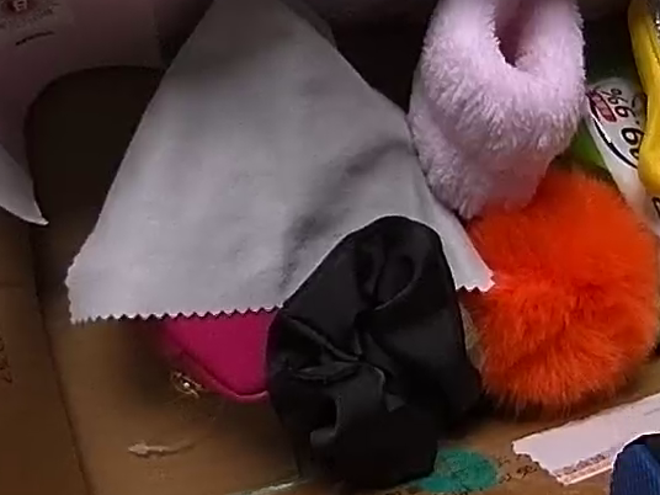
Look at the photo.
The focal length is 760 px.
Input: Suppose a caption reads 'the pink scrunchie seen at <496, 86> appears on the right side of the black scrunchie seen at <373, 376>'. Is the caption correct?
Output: yes
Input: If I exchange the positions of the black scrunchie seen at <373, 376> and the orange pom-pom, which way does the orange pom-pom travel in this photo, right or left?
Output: left
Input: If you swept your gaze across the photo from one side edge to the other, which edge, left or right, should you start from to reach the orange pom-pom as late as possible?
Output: left
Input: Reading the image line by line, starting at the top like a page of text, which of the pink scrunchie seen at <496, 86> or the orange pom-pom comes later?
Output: the orange pom-pom
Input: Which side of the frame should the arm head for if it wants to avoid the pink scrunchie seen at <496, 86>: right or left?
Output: left
